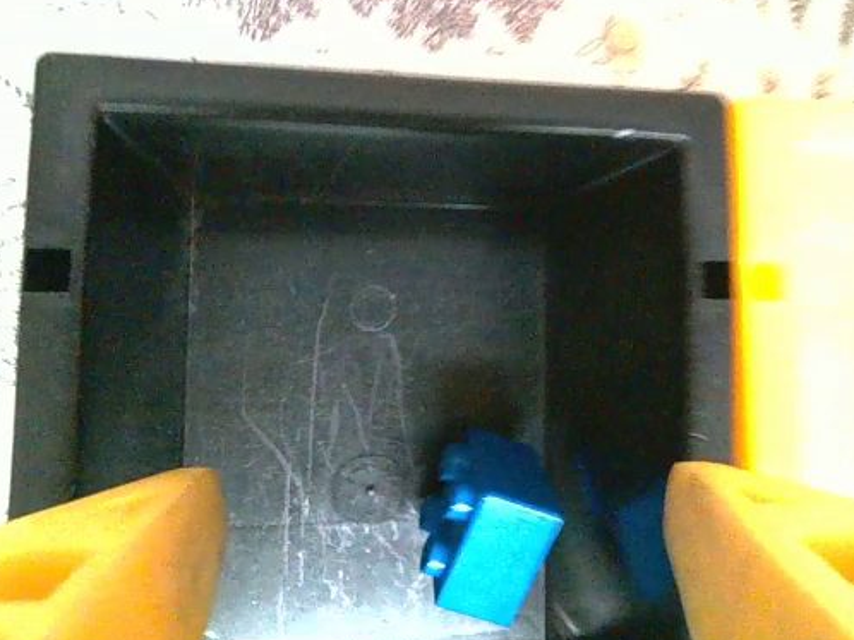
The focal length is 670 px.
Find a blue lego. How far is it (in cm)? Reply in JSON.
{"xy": [493, 524], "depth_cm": 14.7}
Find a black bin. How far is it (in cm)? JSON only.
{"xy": [299, 275], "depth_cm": 18.2}
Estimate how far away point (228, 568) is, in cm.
17.3
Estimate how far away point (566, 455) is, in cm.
17.3
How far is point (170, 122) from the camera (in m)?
0.11
